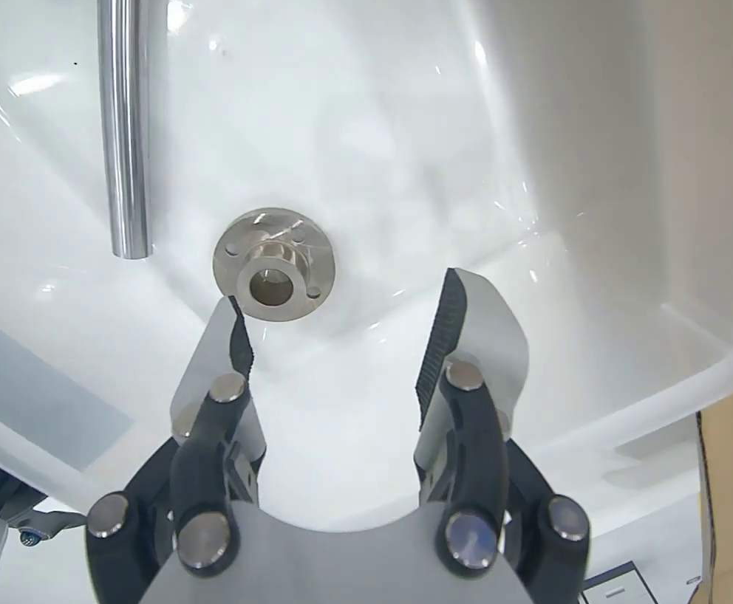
Q: Report the depth value at the round flange. Roughly is fine. Reply in plain English.
A: Looks like 7 in.
Q: Point to the polished steel rod.
A: <127, 111>
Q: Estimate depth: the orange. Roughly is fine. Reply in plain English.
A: I don't see any orange in this image.
